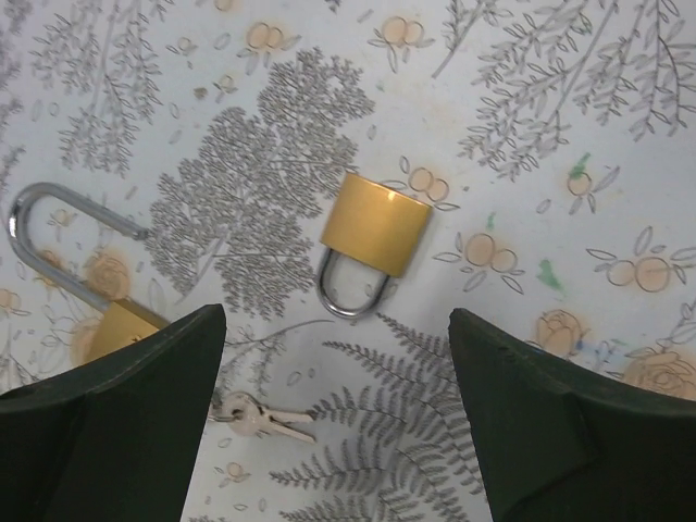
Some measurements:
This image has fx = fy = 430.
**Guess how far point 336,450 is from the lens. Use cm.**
Roughly 19.3 centimeters from the viewpoint.

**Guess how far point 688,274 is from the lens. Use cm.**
Roughly 15.1 centimeters from the viewpoint.

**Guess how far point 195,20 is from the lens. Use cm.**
Roughly 19.3 centimeters from the viewpoint.

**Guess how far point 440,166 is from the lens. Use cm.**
Roughly 17.0 centimeters from the viewpoint.

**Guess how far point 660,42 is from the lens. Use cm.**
Roughly 14.7 centimeters from the viewpoint.

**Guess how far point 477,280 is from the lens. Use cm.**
Roughly 17.0 centimeters from the viewpoint.

